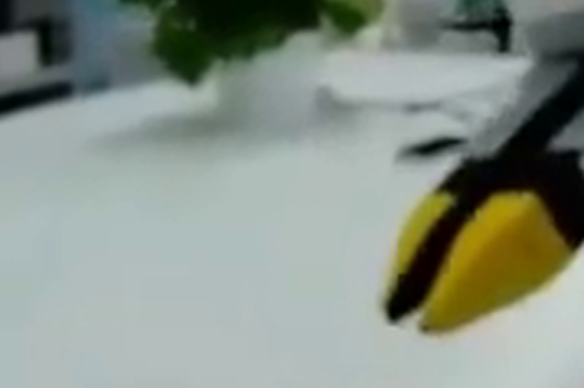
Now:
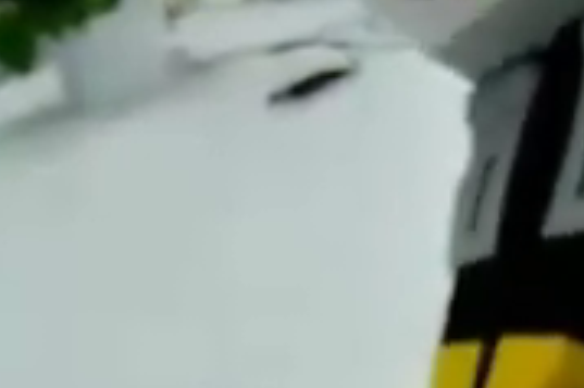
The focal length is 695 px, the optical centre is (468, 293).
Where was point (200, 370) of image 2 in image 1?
[332, 331]
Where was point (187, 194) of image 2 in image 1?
[329, 216]
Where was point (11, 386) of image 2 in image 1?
[194, 318]
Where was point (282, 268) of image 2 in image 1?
hidden
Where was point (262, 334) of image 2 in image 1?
[376, 318]
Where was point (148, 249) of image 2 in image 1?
[298, 250]
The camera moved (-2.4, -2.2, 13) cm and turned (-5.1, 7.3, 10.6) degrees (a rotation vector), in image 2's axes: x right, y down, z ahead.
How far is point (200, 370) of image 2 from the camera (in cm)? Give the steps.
Match in image 1: (332, 331)
Lens distortion: too large to triangulate
Depth ≈ 23.5 cm
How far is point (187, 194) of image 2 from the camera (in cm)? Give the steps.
Match in image 1: (329, 216)
Lens distortion: too large to triangulate
Depth ≈ 40.2 cm
